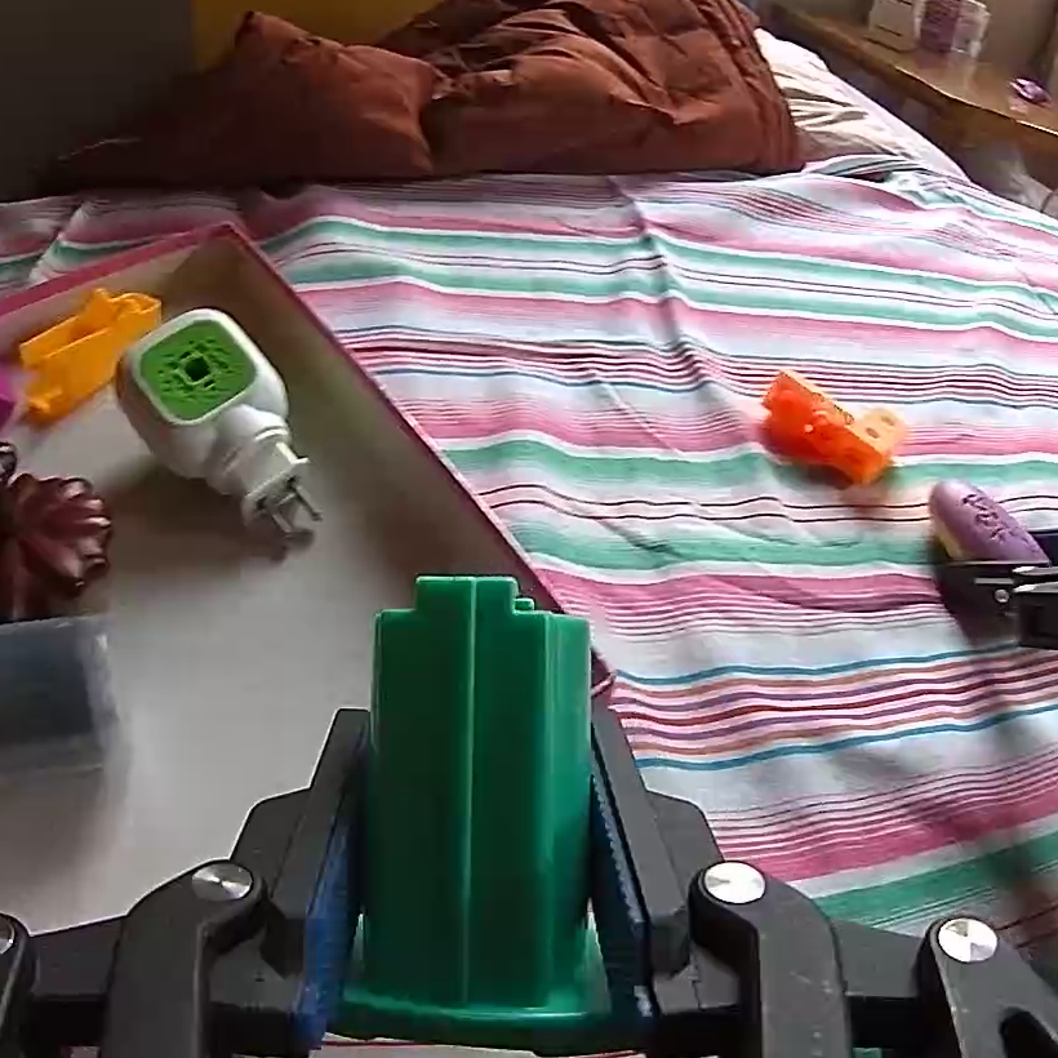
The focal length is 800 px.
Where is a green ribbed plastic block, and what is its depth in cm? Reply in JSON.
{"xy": [474, 948], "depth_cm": 8.2}
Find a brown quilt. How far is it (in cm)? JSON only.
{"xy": [603, 52], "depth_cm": 49.2}
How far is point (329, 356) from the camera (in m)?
0.29
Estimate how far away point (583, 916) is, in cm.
8.9
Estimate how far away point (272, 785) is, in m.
0.20
